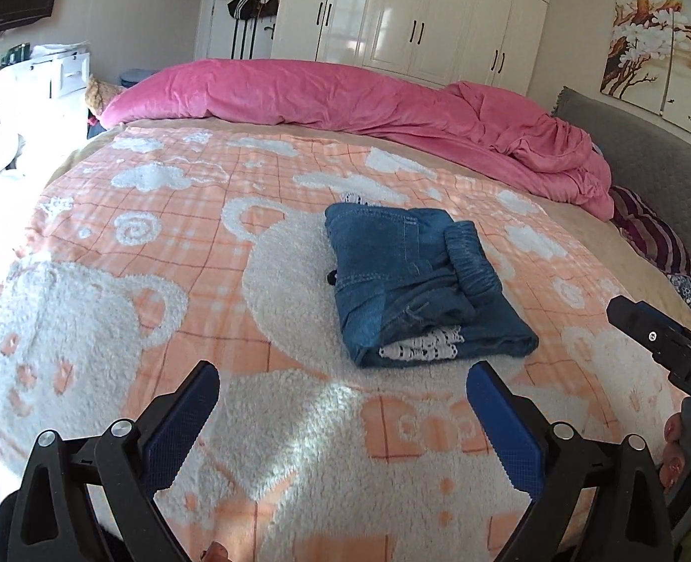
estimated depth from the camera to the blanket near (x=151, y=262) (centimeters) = 26
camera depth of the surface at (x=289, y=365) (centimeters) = 21
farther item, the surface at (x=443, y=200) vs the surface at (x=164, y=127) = surface at (x=164, y=127)
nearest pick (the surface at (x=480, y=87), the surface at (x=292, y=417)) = surface at (x=292, y=417)
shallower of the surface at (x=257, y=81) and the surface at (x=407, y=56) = surface at (x=257, y=81)
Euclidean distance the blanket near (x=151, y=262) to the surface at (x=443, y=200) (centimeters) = 45
